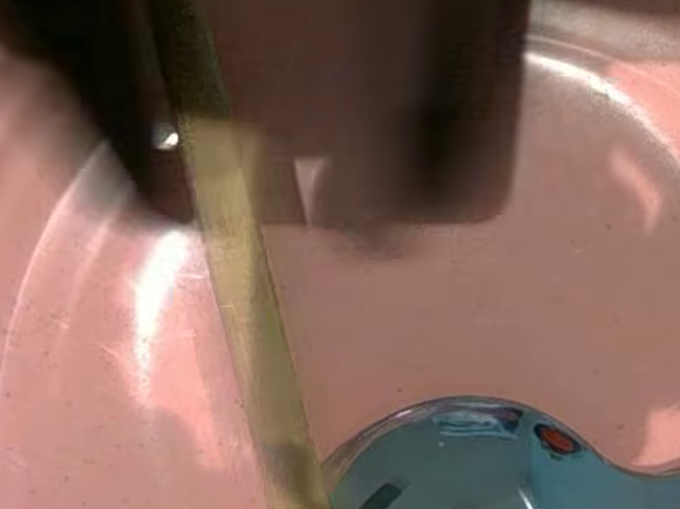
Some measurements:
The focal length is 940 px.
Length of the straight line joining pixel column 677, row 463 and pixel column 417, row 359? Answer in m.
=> 0.041 metres
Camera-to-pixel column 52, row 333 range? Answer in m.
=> 0.140 metres
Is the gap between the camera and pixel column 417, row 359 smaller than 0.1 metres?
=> No
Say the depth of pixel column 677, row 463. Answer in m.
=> 0.141 metres
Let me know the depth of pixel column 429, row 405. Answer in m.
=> 0.137 metres
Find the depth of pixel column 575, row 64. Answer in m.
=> 0.139 metres
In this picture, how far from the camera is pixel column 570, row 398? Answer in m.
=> 0.142 metres
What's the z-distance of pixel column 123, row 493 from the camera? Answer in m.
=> 0.141 metres
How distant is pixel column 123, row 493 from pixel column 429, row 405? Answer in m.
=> 0.046 metres
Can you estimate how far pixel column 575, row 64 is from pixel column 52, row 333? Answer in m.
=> 0.087 metres
